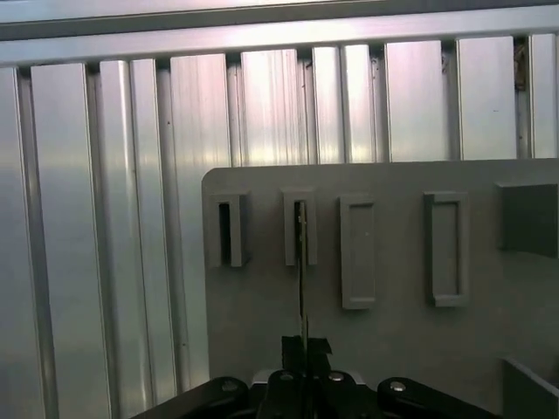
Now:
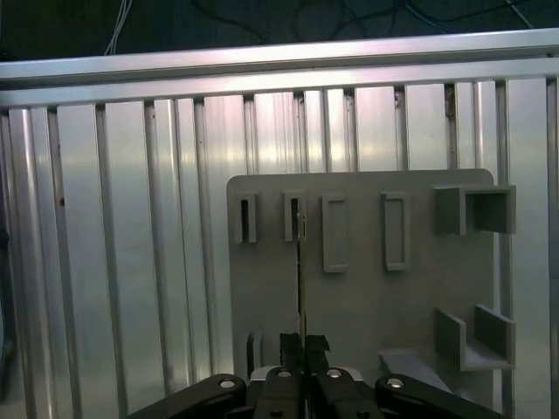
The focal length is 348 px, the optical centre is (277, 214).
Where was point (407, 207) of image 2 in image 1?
[464, 213]
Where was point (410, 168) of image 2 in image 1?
[463, 157]
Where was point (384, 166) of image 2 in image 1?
[426, 155]
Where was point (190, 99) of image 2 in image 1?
[151, 61]
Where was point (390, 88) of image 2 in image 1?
[436, 43]
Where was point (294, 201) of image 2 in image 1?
[298, 205]
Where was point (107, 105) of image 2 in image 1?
[34, 69]
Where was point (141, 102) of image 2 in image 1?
[81, 65]
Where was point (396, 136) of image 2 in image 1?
[443, 112]
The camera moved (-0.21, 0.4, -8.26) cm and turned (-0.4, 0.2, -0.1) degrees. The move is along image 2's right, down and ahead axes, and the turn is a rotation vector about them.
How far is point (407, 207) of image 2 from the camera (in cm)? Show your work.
Same point in image 1: (464, 213)
Lens distortion: small
Corrected for the turn = (464, 213) rotated by (0.4, -0.2, 0.1) degrees = (462, 211)
Disparity in x = 462 - 407 = 55 px
Pixels from centre = 462 - 277 = 185 px
Depth = (focal length × move right - pixels from centre × move ahead) / disparity = (348 × (-0.21) - 185 × (-8.26)) / 55 = (-73.08 - (-1528.1)) / 55 = 1455.02 / 55 = 26.5 cm
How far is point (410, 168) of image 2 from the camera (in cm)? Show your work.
Same point in image 1: (463, 157)
Lens distortion: small
Corrected for the turn = (463, 157) rotated by (0.4, -0.2, 0.1) degrees = (462, 155)
Disparity in x = 462 - 410 = 52 px
Pixels from centre = 462 - 277 = 185 px
Depth = (focal length × move right - pixels from centre × move ahead) / disparity = (348 × (-0.21) - 185 × (-8.26)) / 52 = (-73.08 - (-1528.1)) / 52 = 1455.02 / 52 = 28.0 cm
